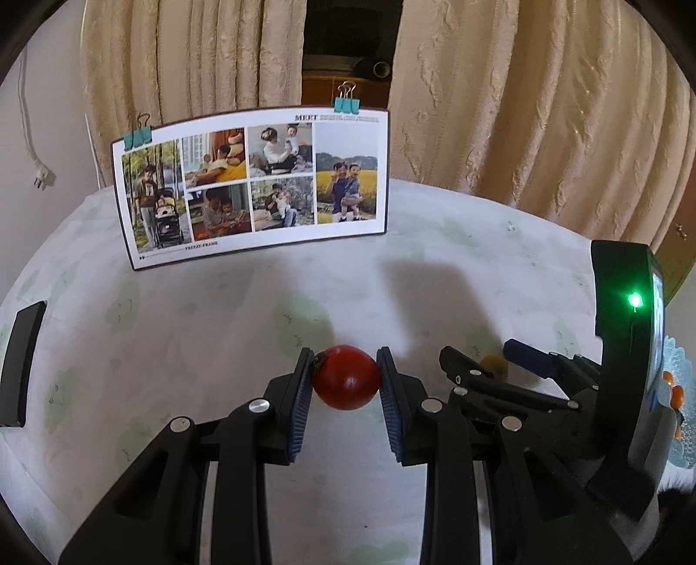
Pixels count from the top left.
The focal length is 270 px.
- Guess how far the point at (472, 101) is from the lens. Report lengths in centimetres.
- around 39.2 cm
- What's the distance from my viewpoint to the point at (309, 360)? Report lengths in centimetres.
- around 10.8 cm
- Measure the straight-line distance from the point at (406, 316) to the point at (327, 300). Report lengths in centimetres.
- around 6.8 cm
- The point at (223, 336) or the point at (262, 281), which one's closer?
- the point at (223, 336)
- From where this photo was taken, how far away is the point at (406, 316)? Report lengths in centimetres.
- around 22.3 cm
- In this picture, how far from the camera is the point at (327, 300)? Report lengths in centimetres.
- around 22.8 cm
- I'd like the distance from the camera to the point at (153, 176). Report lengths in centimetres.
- around 19.3 cm
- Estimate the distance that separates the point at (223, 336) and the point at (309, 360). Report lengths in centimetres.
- around 11.5 cm
